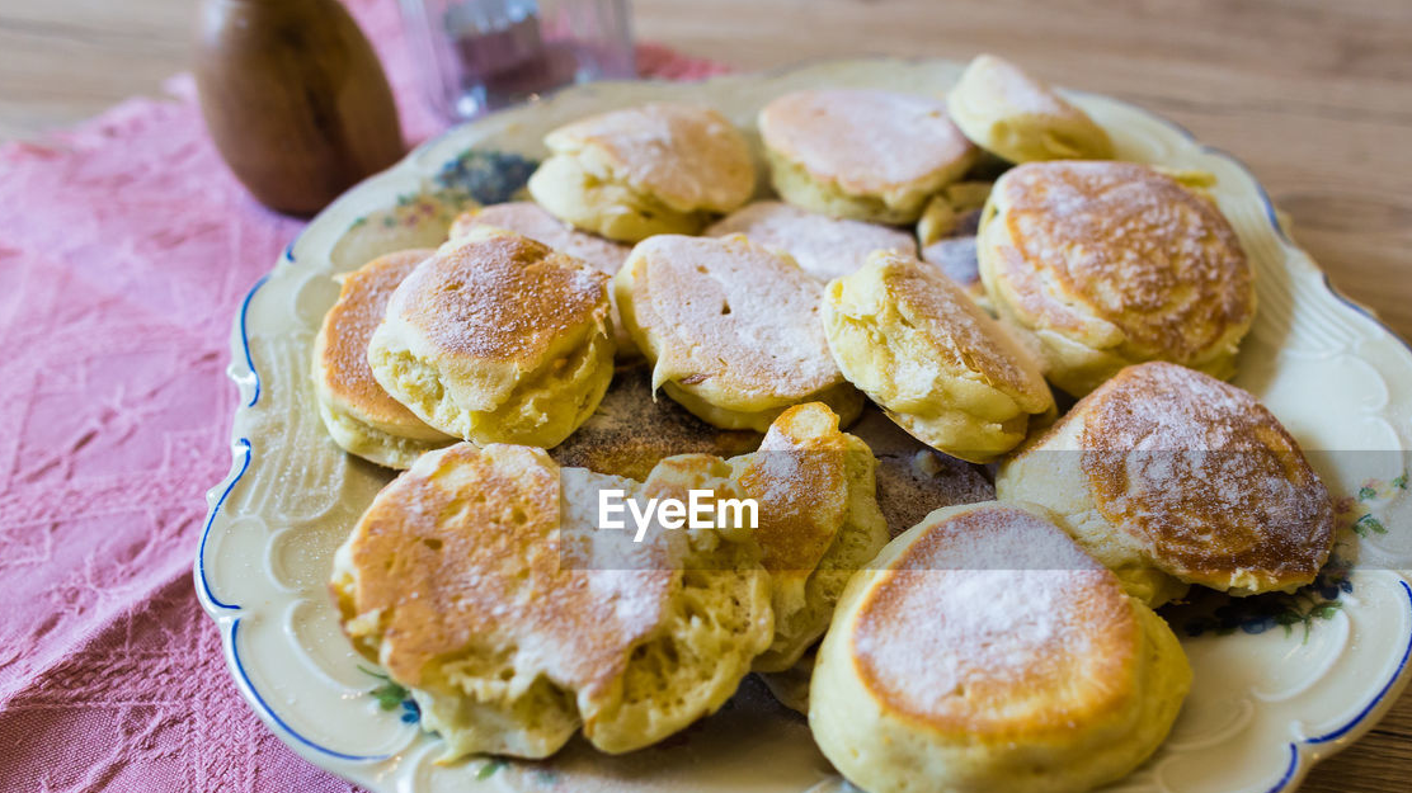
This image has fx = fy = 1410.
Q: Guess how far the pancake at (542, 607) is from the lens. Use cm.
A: 32.2
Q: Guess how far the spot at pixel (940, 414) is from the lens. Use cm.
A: 37.5
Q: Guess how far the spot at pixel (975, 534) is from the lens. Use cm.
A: 34.6
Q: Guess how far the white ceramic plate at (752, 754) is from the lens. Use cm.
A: 33.9
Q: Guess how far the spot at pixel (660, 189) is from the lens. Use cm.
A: 44.2
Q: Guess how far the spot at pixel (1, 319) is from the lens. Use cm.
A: 48.9
